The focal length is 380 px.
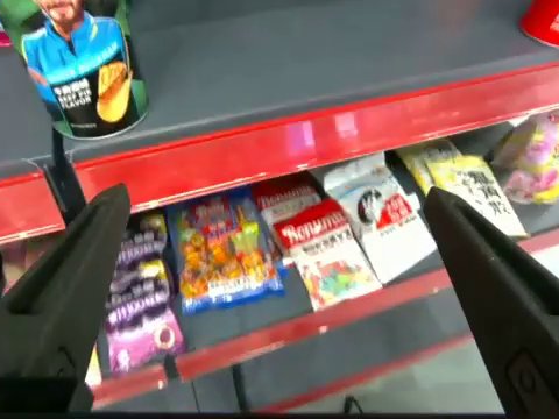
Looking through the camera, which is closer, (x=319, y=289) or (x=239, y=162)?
(x=239, y=162)

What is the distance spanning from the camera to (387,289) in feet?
2.12

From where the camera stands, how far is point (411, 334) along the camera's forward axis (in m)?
1.04

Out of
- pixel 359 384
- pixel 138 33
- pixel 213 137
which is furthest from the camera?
pixel 359 384

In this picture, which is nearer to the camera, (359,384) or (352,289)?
(352,289)

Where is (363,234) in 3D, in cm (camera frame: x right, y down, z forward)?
(14.4, 4.5, 67.2)

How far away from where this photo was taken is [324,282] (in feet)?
2.06

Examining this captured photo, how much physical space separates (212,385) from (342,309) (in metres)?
0.46

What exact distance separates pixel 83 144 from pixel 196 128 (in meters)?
0.07

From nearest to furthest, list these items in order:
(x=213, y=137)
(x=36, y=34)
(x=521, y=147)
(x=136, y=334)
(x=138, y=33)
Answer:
(x=36, y=34)
(x=213, y=137)
(x=138, y=33)
(x=136, y=334)
(x=521, y=147)

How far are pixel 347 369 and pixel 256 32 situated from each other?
86.9 centimetres

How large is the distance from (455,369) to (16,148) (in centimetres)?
119.2

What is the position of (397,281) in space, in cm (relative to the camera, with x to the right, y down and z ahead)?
(19.7, 12.2, 65.4)

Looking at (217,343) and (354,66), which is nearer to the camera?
(354,66)

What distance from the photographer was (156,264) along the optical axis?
2.028 feet

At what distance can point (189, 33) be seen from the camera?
319 mm

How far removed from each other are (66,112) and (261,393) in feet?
2.80

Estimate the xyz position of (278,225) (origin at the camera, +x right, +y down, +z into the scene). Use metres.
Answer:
(-0.004, 0.028, 0.663)

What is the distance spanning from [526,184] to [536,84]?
0.53 meters

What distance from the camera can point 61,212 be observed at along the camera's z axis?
231 mm

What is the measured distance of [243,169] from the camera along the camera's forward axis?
0.846ft

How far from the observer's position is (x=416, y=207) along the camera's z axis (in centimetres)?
71.8

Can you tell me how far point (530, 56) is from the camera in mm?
305
